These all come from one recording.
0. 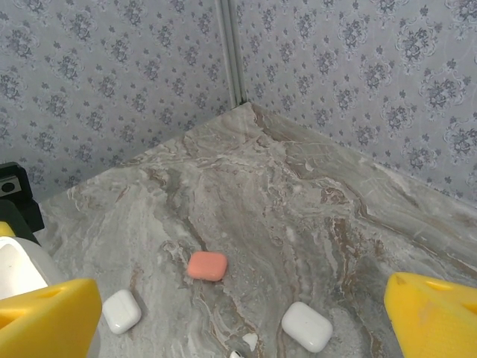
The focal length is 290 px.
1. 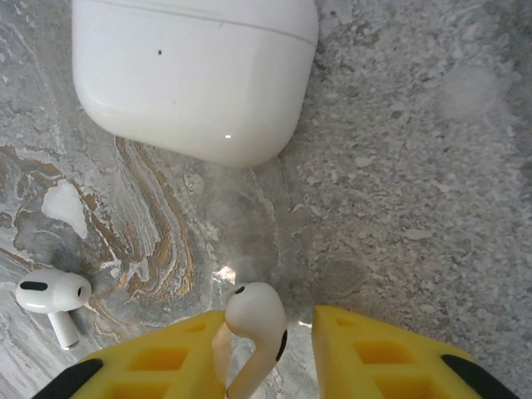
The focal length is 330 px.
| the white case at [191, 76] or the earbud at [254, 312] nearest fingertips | The earbud |
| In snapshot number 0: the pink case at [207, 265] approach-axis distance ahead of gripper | 28 cm |
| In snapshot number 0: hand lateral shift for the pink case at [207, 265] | Left: 5 cm |
